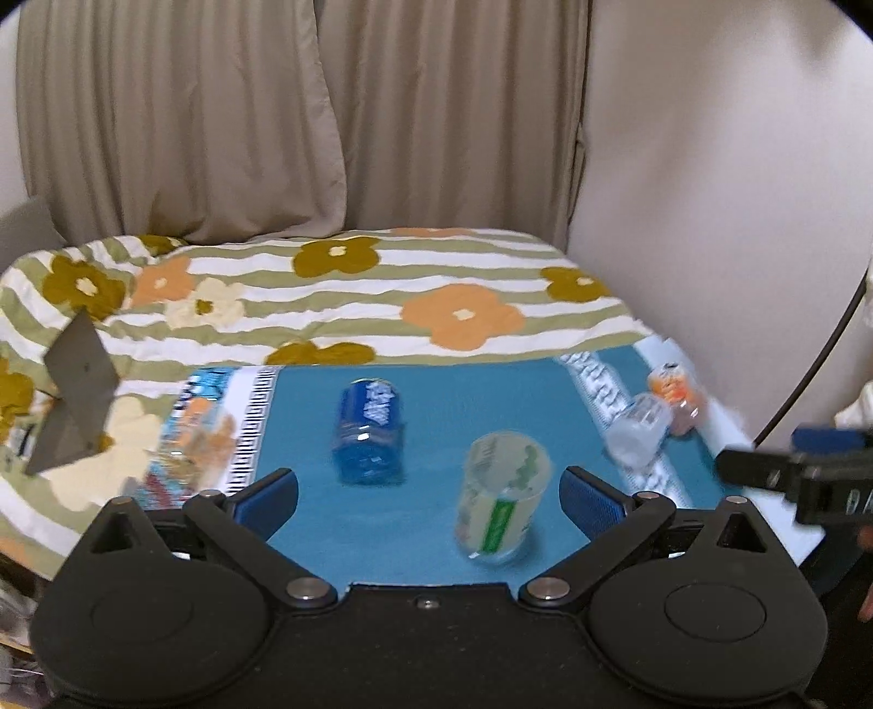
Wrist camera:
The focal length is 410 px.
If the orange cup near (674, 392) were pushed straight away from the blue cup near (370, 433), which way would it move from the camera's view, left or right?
right
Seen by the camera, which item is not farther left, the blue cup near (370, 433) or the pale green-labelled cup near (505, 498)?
the pale green-labelled cup
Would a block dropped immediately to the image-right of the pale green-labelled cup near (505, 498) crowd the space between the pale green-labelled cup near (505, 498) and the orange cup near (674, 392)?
yes
